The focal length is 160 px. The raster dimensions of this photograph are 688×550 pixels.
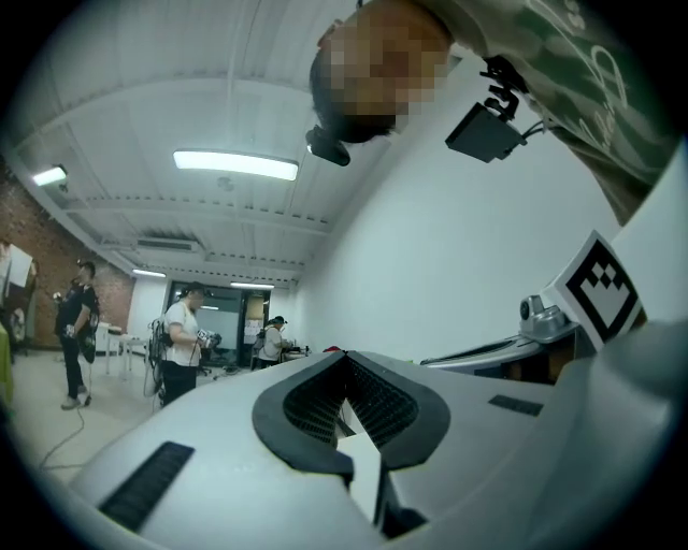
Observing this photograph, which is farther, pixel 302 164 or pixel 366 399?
pixel 302 164

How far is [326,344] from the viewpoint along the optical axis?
2220 millimetres

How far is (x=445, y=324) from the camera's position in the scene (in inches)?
29.50

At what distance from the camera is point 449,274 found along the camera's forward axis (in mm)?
769

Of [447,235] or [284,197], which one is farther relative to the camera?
[284,197]

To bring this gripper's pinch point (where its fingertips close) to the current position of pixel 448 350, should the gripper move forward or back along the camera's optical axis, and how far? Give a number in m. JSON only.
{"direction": "forward", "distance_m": 0.591}

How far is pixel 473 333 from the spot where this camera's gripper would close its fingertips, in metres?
0.805

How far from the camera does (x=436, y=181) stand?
87.6cm

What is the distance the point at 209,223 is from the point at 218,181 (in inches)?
62.02

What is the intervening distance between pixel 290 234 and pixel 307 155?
1634 millimetres

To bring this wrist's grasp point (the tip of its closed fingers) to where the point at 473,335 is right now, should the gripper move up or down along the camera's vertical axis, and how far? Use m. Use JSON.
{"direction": "down", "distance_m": 0.234}

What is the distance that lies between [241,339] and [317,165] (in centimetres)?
474.6

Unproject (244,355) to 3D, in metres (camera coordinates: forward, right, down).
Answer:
(3.980, -2.820, 2.364)

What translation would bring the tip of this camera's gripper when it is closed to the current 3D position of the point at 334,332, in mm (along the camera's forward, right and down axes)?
(1912, -107, 713)

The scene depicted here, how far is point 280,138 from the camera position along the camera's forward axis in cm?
130.6

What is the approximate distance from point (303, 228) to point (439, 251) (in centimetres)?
212.2

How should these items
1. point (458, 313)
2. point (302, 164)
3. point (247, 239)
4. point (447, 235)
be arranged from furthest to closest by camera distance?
point (247, 239) > point (302, 164) > point (447, 235) > point (458, 313)

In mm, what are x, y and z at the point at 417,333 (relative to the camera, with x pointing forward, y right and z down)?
(909, 459, 370)

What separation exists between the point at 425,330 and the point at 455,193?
0.807 m

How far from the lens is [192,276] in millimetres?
3846

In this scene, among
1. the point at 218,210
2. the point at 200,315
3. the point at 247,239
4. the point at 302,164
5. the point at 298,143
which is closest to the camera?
the point at 298,143

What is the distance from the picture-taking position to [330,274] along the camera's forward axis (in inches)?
95.86

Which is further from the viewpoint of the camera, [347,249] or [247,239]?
[247,239]

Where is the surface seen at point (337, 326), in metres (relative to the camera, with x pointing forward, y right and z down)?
(1.996, -0.070, 0.670)

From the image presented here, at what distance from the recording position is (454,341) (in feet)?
2.250

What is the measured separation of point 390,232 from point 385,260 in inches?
9.23

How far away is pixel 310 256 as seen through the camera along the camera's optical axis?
382.1 centimetres
